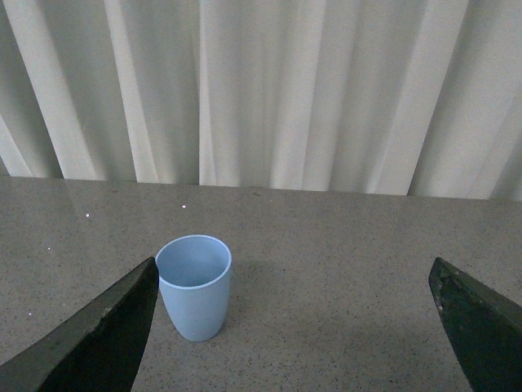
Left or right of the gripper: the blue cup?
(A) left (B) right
(A)

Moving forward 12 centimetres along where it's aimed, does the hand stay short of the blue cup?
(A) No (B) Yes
(B)

